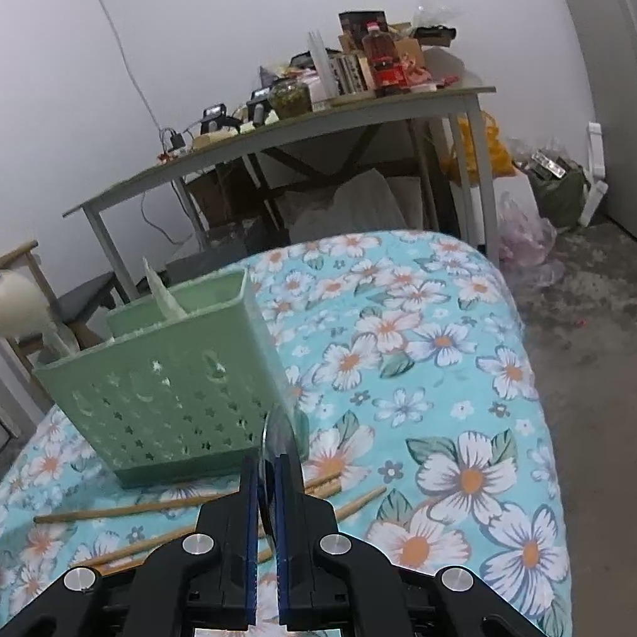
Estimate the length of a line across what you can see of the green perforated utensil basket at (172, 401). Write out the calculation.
Physical size ≈ 15.3 cm
Edge pixels: (132, 303), (200, 476)
Apparent size = √((200 − 132)² + (476 − 303)²) = 186 px
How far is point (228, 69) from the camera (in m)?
1.664
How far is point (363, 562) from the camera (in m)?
0.070
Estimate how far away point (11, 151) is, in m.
1.199
